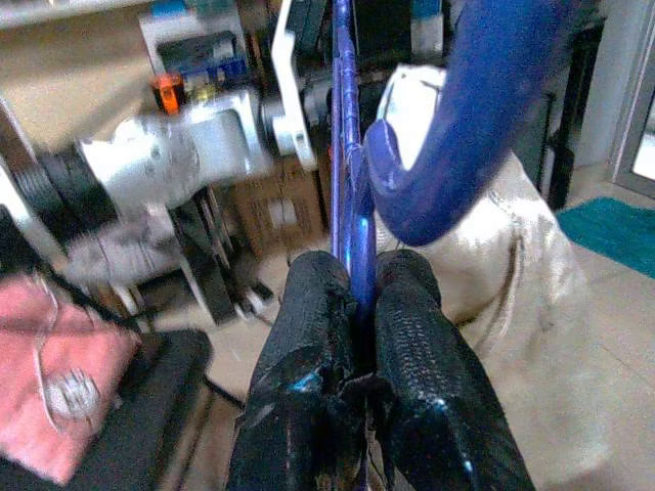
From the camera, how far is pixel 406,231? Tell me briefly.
The estimated depth of pixel 406,231 from the camera is 0.071 m.

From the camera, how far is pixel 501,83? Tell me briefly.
The estimated depth of pixel 501,83 from the camera is 0.067 m.

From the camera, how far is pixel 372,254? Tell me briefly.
The estimated depth of pixel 372,254 from the camera is 0.091 m.

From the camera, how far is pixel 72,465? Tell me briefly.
The estimated depth of pixel 72,465 from the camera is 0.655 m.

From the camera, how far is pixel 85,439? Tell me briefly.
The estimated depth of pixel 85,439 from the camera is 0.696 m.

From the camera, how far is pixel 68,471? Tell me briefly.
The estimated depth of pixel 68,471 from the camera is 0.649 m.

